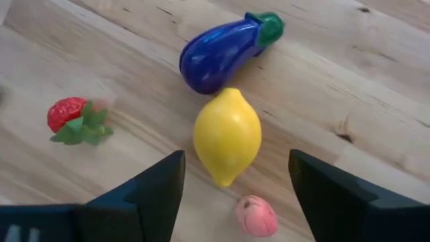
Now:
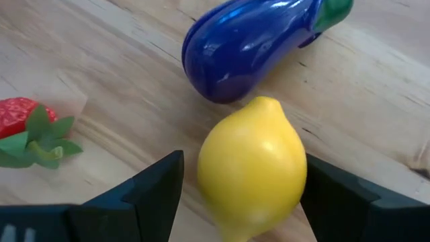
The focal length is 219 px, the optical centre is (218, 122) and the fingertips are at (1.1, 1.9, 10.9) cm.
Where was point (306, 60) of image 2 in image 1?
[263, 64]
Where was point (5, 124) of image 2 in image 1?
[69, 112]
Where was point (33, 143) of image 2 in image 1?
[84, 125]
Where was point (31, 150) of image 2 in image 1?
[84, 129]
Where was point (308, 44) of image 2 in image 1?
[259, 54]
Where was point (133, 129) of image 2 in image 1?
[147, 116]
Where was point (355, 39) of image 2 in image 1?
[294, 51]
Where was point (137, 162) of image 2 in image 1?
[151, 139]
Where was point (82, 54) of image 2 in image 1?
[113, 67]
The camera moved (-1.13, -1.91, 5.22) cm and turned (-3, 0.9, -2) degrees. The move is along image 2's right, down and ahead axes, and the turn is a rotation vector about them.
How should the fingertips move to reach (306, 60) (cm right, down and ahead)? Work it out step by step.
In image 1: (263, 64)
Lens distortion: small
With the camera's turn undone = (263, 64) rotated by (3, -0.9, 2) degrees = (262, 53)
Shift in x = 262 - 306 = -44 px
Pixels from centre = 262 - 218 = 44 px
Depth = (focal length * move right - pixels from centre * move ahead) / shift = (219 * (-1.13) - 44 * 5.22) / (-44) = (-247.47 - 229.68) / (-44) = -477.15 / (-44) = 10.8 cm
Right of the camera = (x - centre x) * depth / focal length = (306 - 218) * 10.8 / 219 = 4.3 cm
Down from the camera = (y - centre y) * depth / focal length = (60 - 122) * 10.8 / 219 = -3.1 cm
Offset = (right, down, depth) - fingertips = (4.3, -3.1, 10.8) - (1.1, 1.9, 10.9) = (3.2, -5.0, -0.1) cm
Between the fingers? no
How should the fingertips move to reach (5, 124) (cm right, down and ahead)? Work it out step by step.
In image 1: (69, 112)
Lens distortion: small
With the camera's turn undone = (69, 112) rotated by (3, -0.9, 2) degrees = (64, 95)
Shift in x = 64 - 5 = 59 px
Pixels from centre = 64 - 218 = -154 px
Depth = (focal length * move right - pixels from centre * move ahead) / shift = (219 * (-1.13) - (-154) * 5.22) / 59 = (-247.47 - (-803.88)) / 59 = 556.41 / 59 = 9.4 cm
Right of the camera = (x - centre x) * depth / focal length = (5 - 218) * 9.4 / 219 = -9.1 cm
Down from the camera = (y - centre y) * depth / focal length = (124 - 122) * 9.4 / 219 = 0.1 cm
Offset = (right, down, depth) - fingertips = (-9.1, 0.1, 9.4) - (1.1, 1.9, 10.9) = (-10.2, -1.8, -1.5) cm
Between the fingers? no
